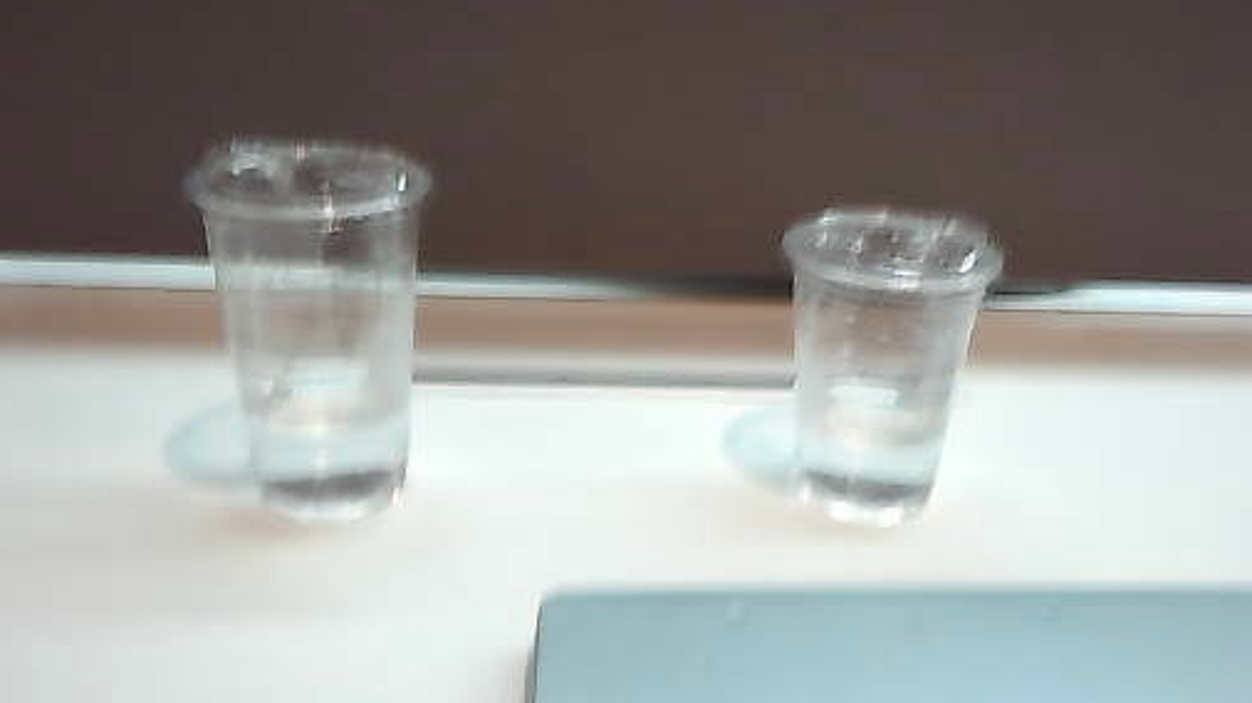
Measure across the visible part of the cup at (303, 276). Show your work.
Actual size: about 16.2 cm
Endpoints: (294, 515), (309, 142)
Size in the image = sqrt((309 - 294)^2 + (515 - 142)^2) = 373 px
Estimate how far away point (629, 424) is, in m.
0.59
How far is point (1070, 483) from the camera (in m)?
0.55
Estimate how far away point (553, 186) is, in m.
0.72
